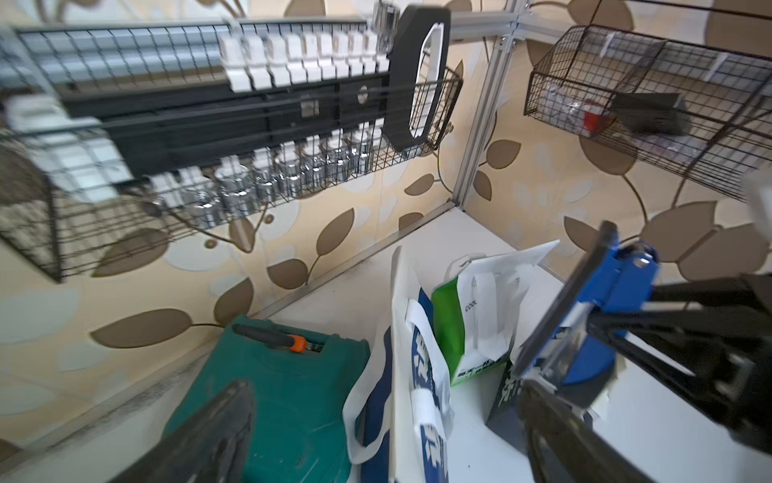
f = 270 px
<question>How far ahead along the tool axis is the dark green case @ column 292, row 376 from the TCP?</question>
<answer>around 20.7 cm</answer>
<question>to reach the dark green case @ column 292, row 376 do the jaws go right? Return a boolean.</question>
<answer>false</answer>
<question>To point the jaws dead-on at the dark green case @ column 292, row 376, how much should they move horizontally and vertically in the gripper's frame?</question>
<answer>13.7 cm left and 25.6 cm down</answer>
